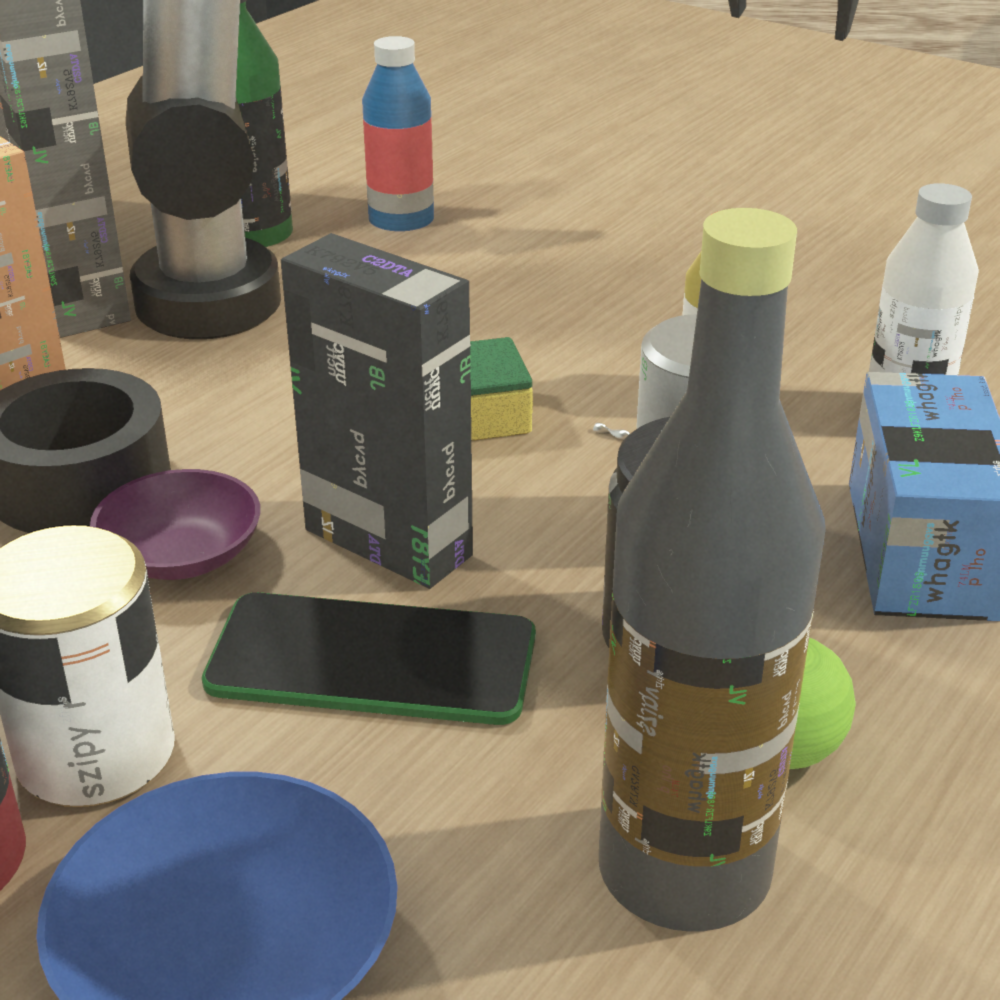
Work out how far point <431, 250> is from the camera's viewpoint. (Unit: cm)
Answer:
116.1 centimetres, roughly.
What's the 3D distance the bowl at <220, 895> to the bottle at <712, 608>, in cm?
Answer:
Around 25.7 centimetres.
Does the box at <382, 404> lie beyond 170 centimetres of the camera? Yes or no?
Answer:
no
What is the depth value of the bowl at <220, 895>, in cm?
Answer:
Estimated at 64.1 centimetres.
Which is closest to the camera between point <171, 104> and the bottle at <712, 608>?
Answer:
The bottle at <712, 608> is closer to the camera.
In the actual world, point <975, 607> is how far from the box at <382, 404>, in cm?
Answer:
That's roughly 32.7 centimetres.
